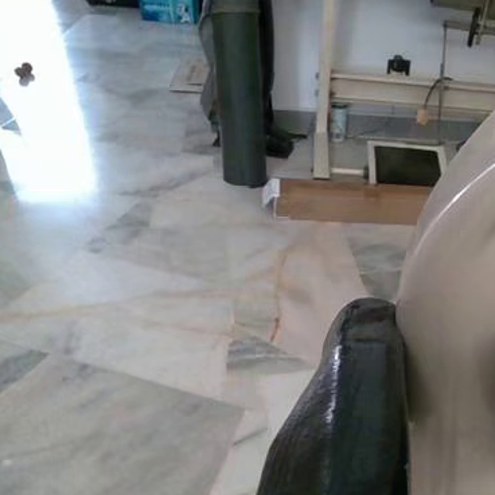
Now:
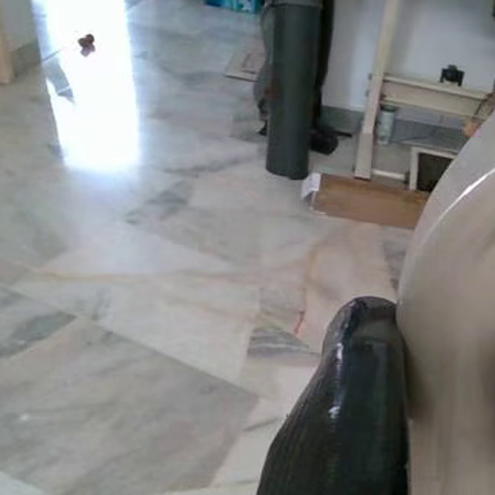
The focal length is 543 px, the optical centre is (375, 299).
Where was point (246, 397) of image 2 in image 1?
[231, 411]
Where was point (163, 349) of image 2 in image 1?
[141, 374]
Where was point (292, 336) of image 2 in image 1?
[269, 345]
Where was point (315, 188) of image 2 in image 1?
[276, 194]
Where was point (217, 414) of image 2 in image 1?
[204, 433]
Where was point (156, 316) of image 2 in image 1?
[131, 343]
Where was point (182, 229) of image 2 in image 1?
[146, 251]
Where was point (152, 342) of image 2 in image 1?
[130, 369]
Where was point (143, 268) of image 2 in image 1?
[111, 295]
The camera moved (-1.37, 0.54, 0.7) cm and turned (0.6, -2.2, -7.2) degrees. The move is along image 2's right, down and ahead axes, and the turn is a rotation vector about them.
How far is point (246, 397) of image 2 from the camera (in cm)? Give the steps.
In image 1: (231, 411)
Lens distortion: small
Without the rotation = (231, 411) rotated by (-0.6, 2.2, 7.2) degrees = (240, 398)
Parallax in x = 240 − 246 = -6 px, too small to triangulate
Depth ≈ 97.3 cm
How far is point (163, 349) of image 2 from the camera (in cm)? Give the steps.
In image 1: (141, 374)
Lens distortion: small
Without the rotation = (141, 374) rotated by (-0.6, 2.2, 7.2) degrees = (157, 350)
Parallax in x = 157 − 163 = -6 px, too small to triangulate
Depth ≈ 102.5 cm
